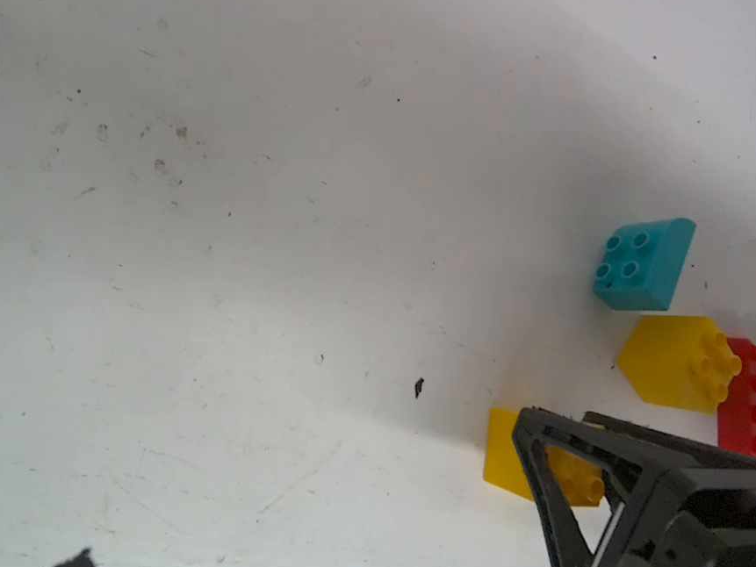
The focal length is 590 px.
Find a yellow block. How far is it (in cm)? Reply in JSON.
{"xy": [680, 364], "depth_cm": 28.4}
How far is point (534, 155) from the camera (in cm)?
29.8
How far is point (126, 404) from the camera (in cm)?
20.9
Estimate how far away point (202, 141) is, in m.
0.226
